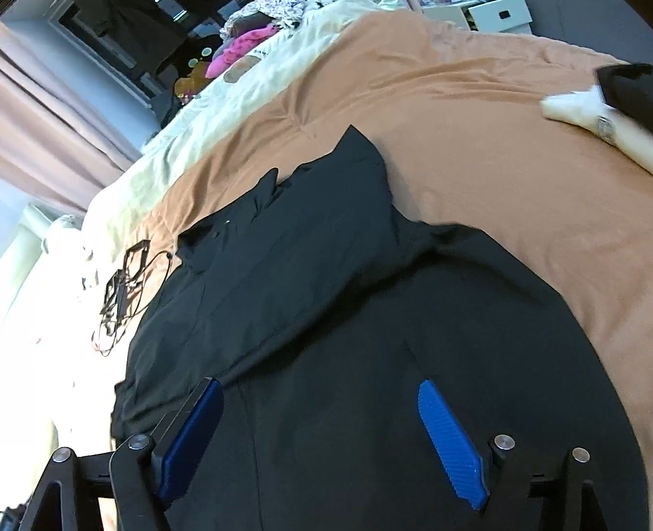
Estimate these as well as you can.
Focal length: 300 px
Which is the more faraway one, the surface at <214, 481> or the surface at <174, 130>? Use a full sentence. Comparing the surface at <214, 481> with the surface at <174, 130>, the object at greater depth is the surface at <174, 130>.
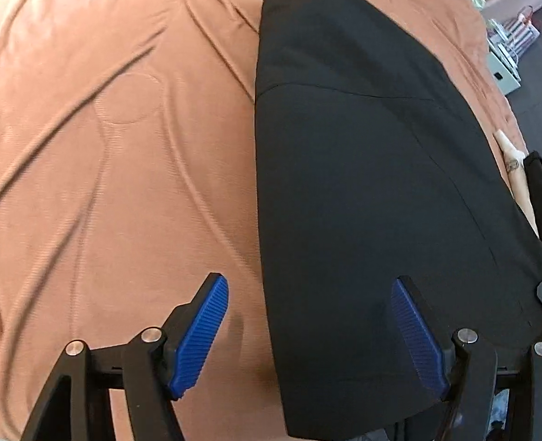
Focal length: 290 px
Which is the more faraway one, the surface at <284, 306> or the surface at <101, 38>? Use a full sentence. Comparing the surface at <284, 306> with the surface at <101, 38>, the object at greater depth is the surface at <101, 38>.
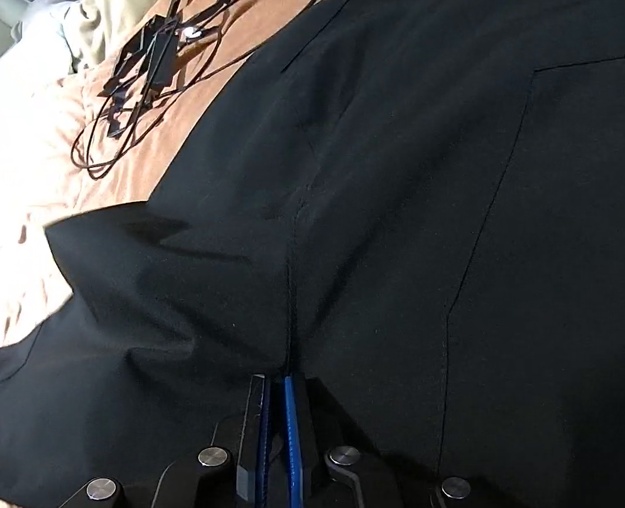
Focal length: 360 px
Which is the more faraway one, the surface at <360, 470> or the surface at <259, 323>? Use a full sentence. Comparing the surface at <360, 470> with the surface at <259, 323>, the object at greater depth is the surface at <259, 323>.
